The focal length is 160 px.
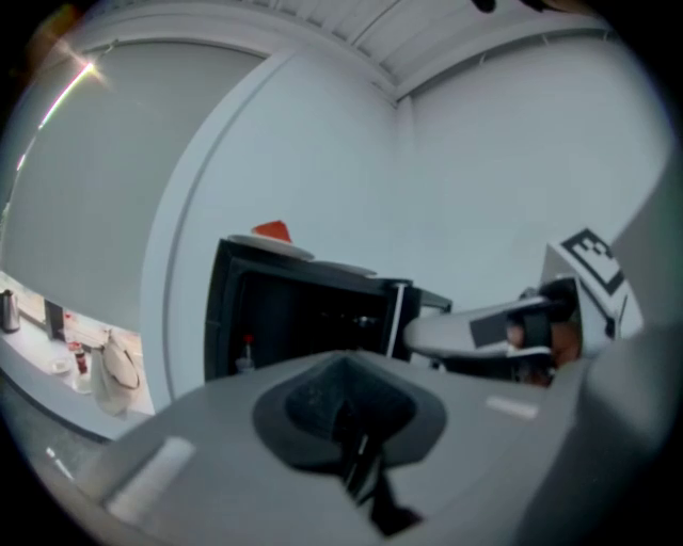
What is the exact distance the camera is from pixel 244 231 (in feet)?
1.613

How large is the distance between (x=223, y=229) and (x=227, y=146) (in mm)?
338

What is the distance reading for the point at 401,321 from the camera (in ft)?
1.130

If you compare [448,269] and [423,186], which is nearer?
[448,269]

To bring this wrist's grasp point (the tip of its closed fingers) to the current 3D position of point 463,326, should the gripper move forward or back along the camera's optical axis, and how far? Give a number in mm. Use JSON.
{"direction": "back", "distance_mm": 24}

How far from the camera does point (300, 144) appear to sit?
0.589 metres

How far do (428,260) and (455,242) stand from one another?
144 millimetres

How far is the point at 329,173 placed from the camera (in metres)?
0.660

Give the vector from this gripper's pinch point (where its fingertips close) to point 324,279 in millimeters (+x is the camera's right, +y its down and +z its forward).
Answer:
(-38, -41, 155)

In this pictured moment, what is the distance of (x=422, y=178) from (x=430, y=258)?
0.473m

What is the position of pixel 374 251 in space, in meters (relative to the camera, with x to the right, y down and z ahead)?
(0.152, -0.107, 0.781)

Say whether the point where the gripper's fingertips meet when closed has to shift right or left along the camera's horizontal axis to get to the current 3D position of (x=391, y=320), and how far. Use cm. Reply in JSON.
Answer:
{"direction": "right", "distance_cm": 10.5}

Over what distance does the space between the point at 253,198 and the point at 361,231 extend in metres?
0.478

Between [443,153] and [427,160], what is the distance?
0.102m

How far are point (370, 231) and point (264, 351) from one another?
683mm

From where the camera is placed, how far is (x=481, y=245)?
1.728ft

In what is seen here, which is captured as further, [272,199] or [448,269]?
[448,269]

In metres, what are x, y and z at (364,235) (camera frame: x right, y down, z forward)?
(0.102, -0.181, 0.752)

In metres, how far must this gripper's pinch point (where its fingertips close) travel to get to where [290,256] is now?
0.168

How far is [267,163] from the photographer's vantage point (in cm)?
52.2

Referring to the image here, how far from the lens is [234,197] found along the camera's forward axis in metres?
0.469

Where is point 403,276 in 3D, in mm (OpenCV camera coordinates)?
(299, 19, 763)

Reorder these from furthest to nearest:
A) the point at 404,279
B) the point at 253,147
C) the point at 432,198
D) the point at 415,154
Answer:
the point at 415,154, the point at 432,198, the point at 253,147, the point at 404,279

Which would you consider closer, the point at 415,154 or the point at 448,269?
the point at 448,269

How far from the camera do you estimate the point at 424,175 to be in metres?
0.766

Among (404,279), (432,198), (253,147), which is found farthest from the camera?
(432,198)

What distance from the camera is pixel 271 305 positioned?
1.631 ft
